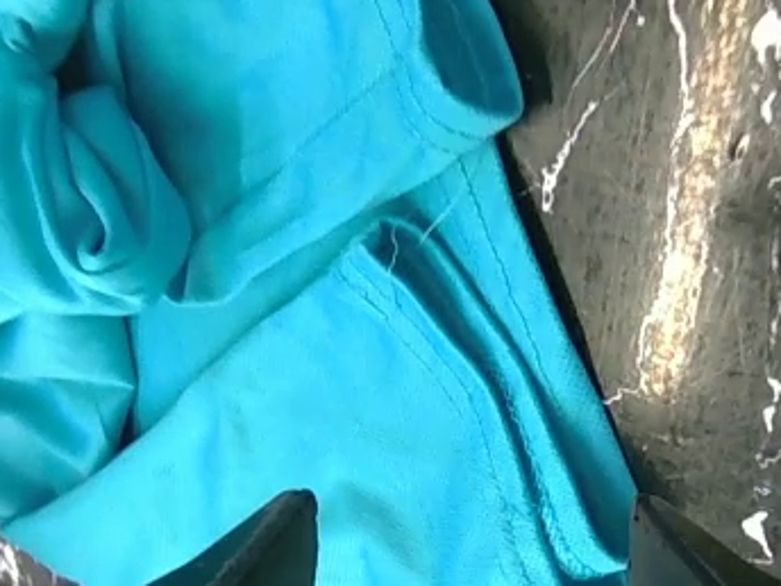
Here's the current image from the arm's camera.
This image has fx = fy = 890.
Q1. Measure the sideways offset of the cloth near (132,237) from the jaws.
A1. left 8.7 centimetres

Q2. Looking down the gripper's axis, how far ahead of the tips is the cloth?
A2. approximately 9.8 centimetres

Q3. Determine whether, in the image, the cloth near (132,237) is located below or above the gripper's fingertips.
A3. above

